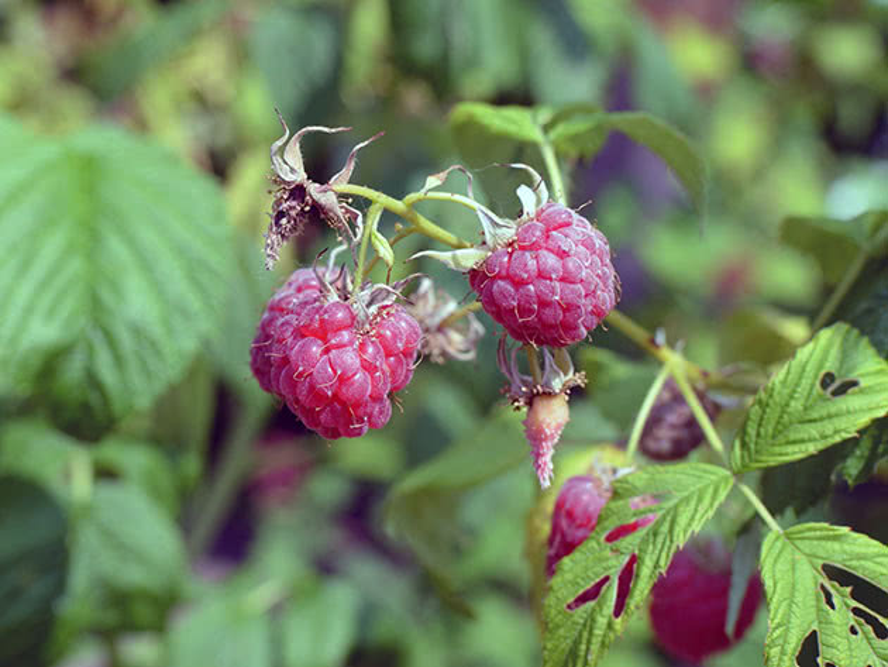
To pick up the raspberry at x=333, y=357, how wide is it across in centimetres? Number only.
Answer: 1.9
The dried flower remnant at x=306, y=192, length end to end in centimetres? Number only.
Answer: 1.8
